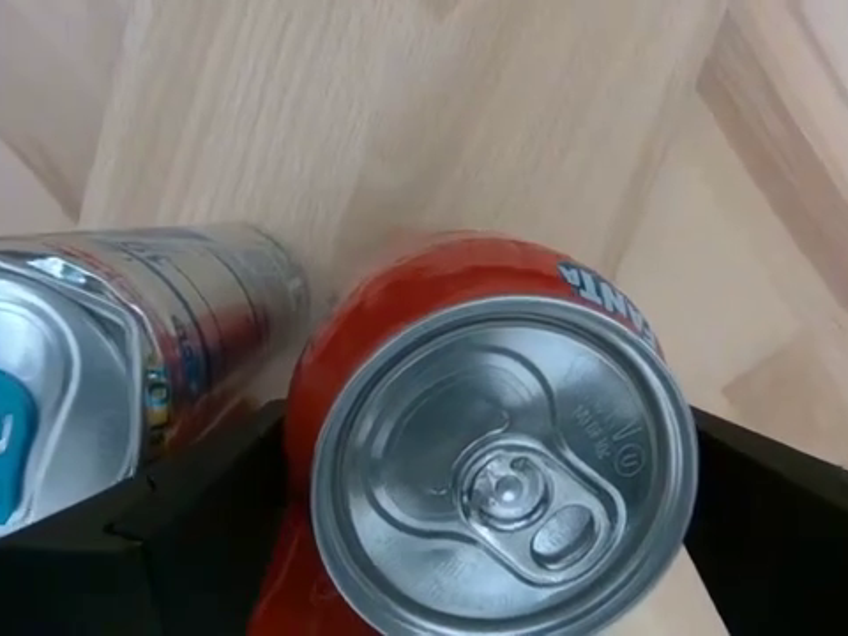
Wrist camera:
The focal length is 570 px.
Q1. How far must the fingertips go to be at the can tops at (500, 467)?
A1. roughly 2.5 centimeters

